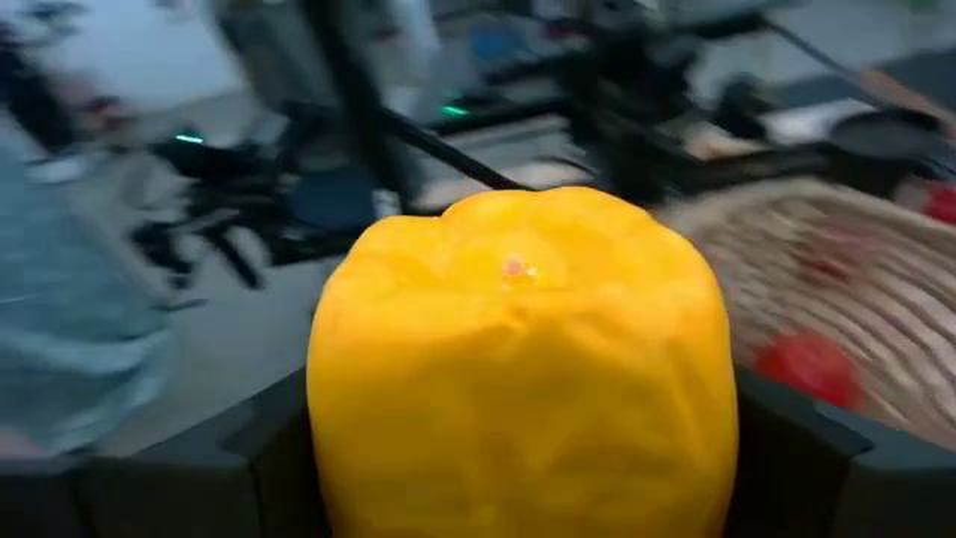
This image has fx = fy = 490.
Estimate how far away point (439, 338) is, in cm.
6.3
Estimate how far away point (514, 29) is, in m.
1.317
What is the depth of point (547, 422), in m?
0.063
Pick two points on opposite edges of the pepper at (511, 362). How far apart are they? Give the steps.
Actual span ≈ 6.3 cm
Endpoints: (306, 362), (732, 362)
Span in pixels = 732 − 306 = 426 px
